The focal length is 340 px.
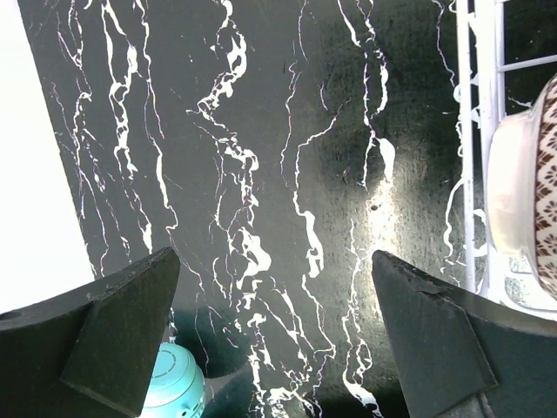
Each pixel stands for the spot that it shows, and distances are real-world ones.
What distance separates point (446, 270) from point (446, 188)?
0.053 m

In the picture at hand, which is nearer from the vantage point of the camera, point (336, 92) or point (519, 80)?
point (519, 80)

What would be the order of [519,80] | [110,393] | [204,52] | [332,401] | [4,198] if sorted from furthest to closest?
[4,198], [332,401], [204,52], [519,80], [110,393]

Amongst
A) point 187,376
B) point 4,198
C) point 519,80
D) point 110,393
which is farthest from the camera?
point 4,198

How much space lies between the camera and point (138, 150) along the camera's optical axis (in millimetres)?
311

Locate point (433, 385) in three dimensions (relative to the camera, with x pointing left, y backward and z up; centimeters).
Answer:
(-4.2, -9.1, -4.7)

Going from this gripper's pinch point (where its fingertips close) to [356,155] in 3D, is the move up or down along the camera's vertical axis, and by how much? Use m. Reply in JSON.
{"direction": "up", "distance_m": 0.056}

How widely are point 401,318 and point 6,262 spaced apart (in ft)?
1.312

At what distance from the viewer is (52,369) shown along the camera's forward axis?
0.067 m

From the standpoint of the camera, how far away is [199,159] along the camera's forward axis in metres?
0.281

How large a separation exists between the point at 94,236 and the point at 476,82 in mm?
386

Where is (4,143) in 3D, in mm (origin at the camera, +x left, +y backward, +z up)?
(281, -342, 70)

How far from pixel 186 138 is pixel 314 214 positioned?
12.5cm

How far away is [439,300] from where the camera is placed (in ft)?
0.293

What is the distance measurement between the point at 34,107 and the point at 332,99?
0.334 meters

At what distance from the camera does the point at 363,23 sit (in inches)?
7.75

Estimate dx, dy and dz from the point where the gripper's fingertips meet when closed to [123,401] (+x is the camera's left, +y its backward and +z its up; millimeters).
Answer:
(44, 51, -36)

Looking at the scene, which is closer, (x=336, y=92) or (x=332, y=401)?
(x=336, y=92)

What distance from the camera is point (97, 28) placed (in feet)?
0.961

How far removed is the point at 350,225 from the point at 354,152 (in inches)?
1.96

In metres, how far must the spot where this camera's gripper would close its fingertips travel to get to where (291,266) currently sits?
0.122

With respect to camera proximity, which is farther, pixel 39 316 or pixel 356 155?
pixel 356 155

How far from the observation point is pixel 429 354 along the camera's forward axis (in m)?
0.094

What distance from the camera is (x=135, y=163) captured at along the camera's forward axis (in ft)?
1.041

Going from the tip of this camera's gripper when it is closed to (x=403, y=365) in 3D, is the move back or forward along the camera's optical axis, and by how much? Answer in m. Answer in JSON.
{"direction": "back", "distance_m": 0.036}

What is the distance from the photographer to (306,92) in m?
0.224

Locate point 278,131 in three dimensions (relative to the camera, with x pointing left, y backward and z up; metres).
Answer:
(0.001, -0.241, 0.057)
